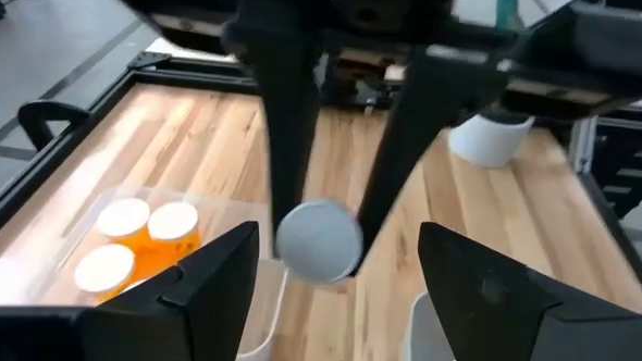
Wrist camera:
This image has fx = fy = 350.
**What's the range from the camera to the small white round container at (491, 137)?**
47.4 cm

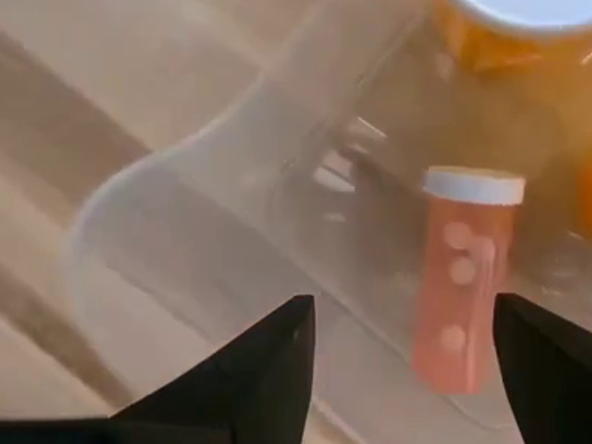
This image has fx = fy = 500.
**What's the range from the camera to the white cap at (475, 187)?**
12.8 cm

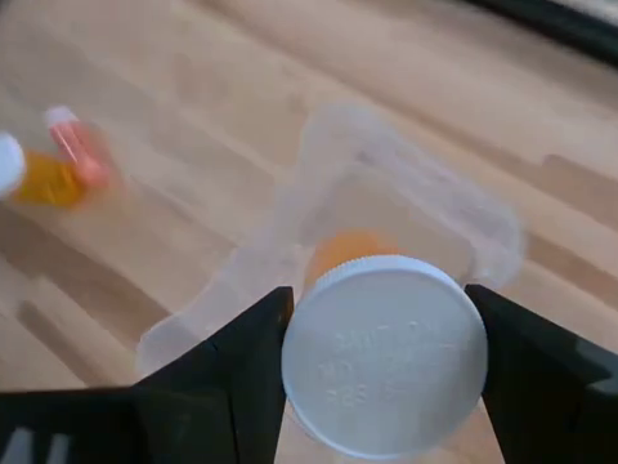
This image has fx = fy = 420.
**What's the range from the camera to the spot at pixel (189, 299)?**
32.9 cm

